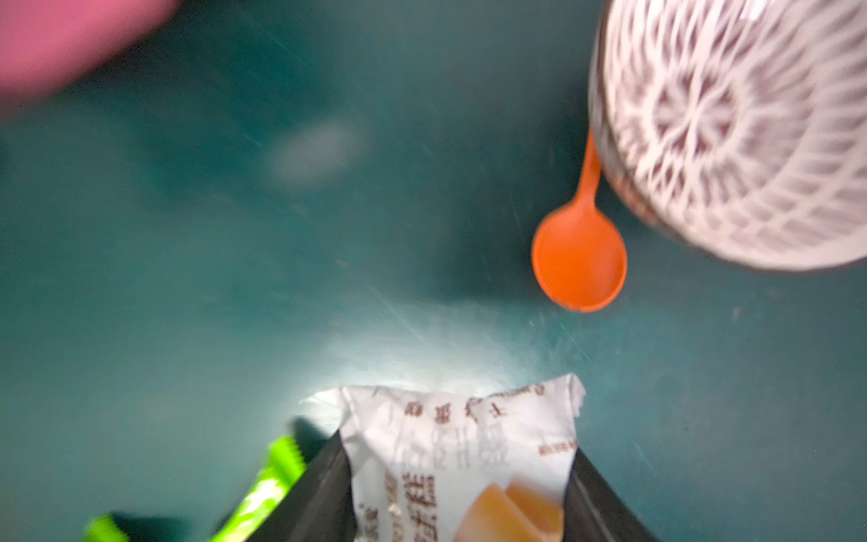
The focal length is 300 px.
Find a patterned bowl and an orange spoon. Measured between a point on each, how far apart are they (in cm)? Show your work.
Patterned bowl: pixel (778, 187), depth ≈ 10.3 cm
Orange spoon: pixel (579, 249), depth ≈ 14.2 cm
Gap across the image ≈ 5.3 cm
Depth gap = 14.2 − 10.3 = 3.9 cm
Total distance = √(gap across the image² + depth gap²) = √(5.3² + 3.9²) = 6.6 cm
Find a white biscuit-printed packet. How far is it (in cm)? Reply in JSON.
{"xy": [459, 464], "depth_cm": 6.7}
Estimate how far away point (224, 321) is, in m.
0.164
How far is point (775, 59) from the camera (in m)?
0.110
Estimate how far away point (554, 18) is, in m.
0.144
